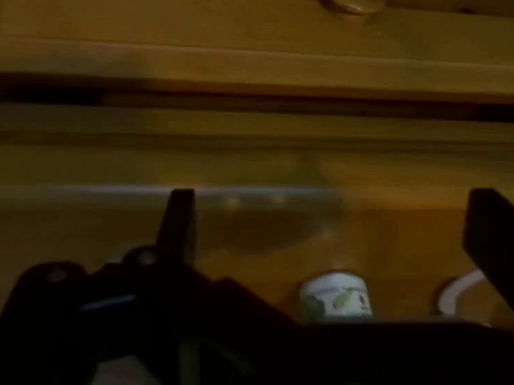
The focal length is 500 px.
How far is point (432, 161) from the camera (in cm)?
27.1
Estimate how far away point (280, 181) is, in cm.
24.5
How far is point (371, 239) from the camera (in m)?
0.273
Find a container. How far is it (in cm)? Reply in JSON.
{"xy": [335, 298], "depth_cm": 29.5}
